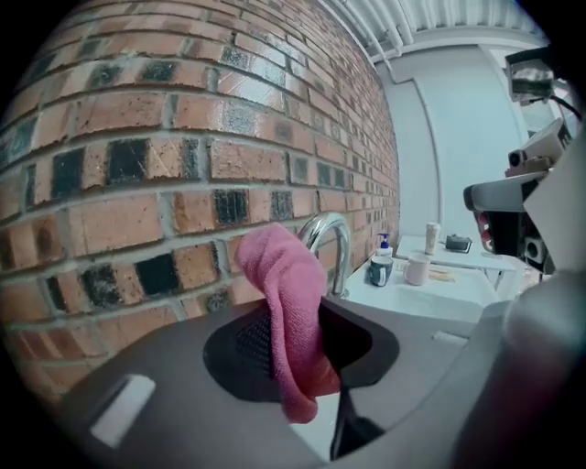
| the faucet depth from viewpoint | 21 cm |
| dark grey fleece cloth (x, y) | not in frame |
